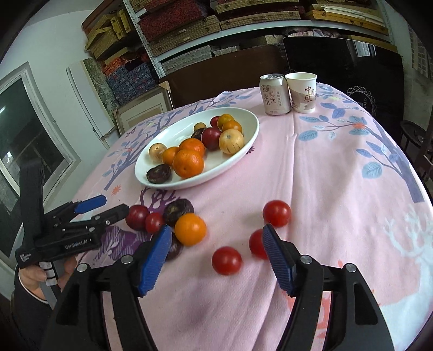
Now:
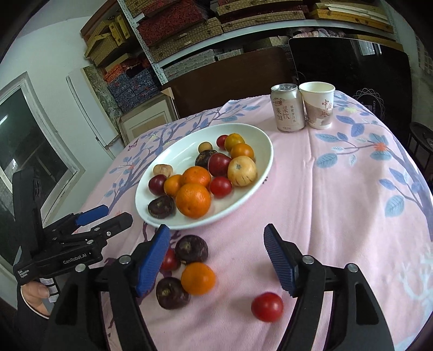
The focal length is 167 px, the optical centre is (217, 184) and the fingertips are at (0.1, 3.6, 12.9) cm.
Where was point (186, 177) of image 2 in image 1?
[182, 145]
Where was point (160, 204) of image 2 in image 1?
[157, 170]
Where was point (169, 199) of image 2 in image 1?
[166, 167]
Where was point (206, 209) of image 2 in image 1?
[200, 169]
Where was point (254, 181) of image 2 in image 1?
[242, 148]
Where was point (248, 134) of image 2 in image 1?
[238, 115]
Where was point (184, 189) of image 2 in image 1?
[181, 152]
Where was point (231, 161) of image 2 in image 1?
[222, 133]
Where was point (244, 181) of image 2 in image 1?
[234, 148]
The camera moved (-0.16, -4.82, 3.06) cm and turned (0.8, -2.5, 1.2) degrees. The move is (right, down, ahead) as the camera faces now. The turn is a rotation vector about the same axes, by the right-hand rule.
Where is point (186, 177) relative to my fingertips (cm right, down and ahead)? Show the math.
Same point in image 1: (182, 145)
Lens distortion: small
With the camera's turn undone = (182, 145) rotated by (-0.8, 2.5, -1.2) degrees = (189, 148)
Disparity in y = 148 - 177 = -29 px
Pixels from centre = 148 - 184 = -36 px
Depth = (focal length * move down - pixels from centre * move ahead) / disparity = (167 * (-4.82) - (-36) * 3.06) / (-29) = (-804.94 - (-110.16)) / (-29) = -694.78 / (-29) = 24.0 cm
Right of the camera = (x - centre x) * depth / focal length = (186 - 217) * 24.0 / 167 = -4.5 cm
Down from the camera = (y - centre y) * depth / focal length = (177 - 184) * 24.0 / 167 = -1.0 cm
From the fingertips = (right, down, depth) - fingertips = (-4.5, -1.0, 24.0) - (0.1, 3.6, 12.9) = (-4.6, -4.6, 11.1) cm
Would closing now pinch that exact spot? no
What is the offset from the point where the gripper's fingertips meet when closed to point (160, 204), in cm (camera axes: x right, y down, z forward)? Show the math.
Same point in image 1: (157, 170)
Lens distortion: too large to triangulate
Estimated depth ~ 24.8 cm
Right of the camera ~ -8.9 cm
Down from the camera ~ 3.1 cm
From the fingertips = (right, down, depth) - fingertips = (-8.9, 3.1, 24.8) - (0.1, 3.6, 12.9) = (-9.0, -0.5, 11.9) cm
Would closing now pinch that exact spot? no
